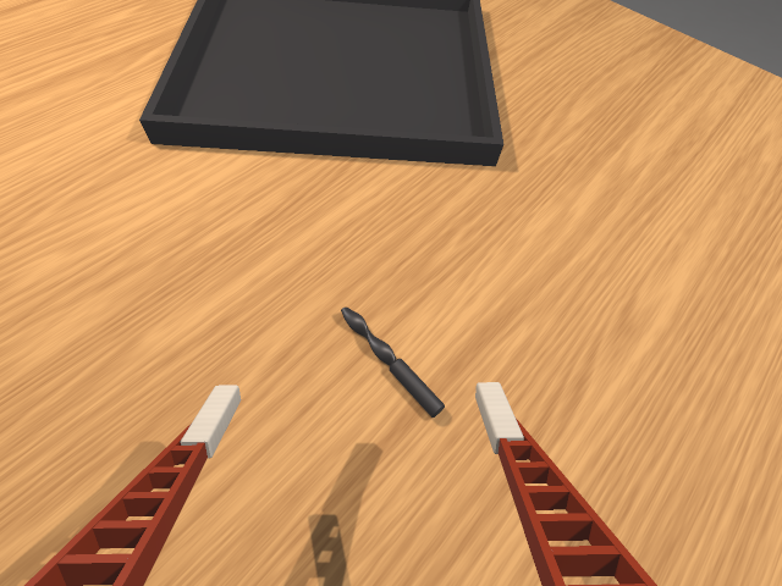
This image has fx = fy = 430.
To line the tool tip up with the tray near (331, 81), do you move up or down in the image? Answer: Up
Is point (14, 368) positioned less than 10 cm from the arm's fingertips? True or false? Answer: False
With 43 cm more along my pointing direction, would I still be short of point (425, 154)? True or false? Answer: False
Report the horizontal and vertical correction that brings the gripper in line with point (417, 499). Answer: 2 cm to the right and 7 cm down
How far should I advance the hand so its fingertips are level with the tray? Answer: ~25 cm
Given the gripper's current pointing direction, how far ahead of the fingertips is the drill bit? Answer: ~6 cm
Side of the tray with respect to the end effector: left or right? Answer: Left
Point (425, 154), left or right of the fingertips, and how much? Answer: 4 cm to the right
